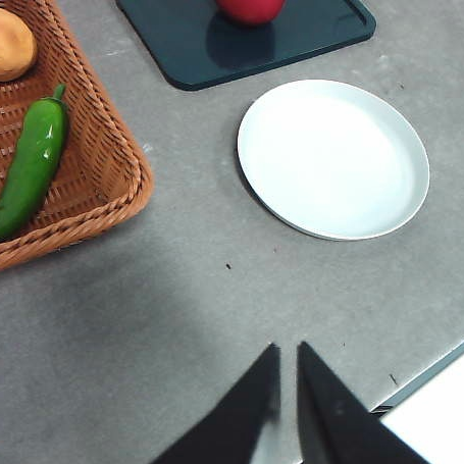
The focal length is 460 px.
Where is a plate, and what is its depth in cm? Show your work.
Position in the image: (332, 158)
Opposite edges: (240, 159), (427, 159)
Size in the image = 427 − 240 = 187 px
Actual size ≈ 18.4 cm
Depth = focal length × actual size ÷ size in the image = 460 × 18.4 ÷ 187 = 45.3 cm
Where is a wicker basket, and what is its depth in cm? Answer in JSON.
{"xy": [101, 188], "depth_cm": 37.1}
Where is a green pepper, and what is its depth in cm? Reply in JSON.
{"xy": [40, 145], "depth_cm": 35.4}
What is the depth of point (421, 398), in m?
0.359
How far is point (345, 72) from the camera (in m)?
0.514
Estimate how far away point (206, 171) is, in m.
0.418
